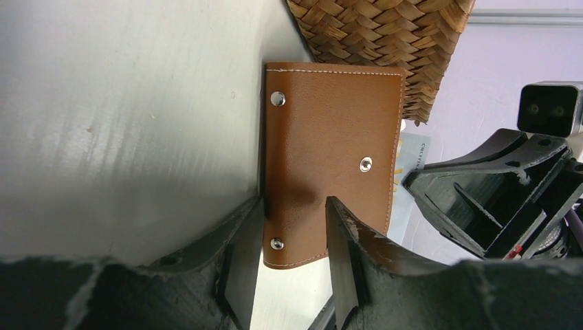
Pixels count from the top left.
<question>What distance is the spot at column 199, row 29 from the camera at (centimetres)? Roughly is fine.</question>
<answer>Somewhere near 9 cm.</answer>
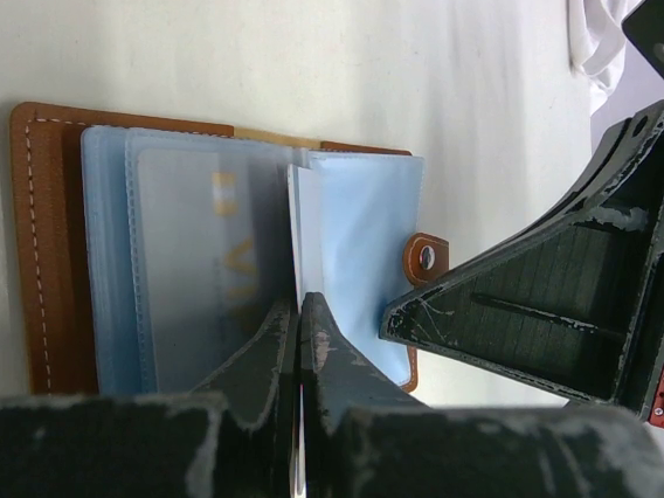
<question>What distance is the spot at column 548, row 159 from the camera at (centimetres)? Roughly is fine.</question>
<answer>Somewhere near 40 cm.</answer>
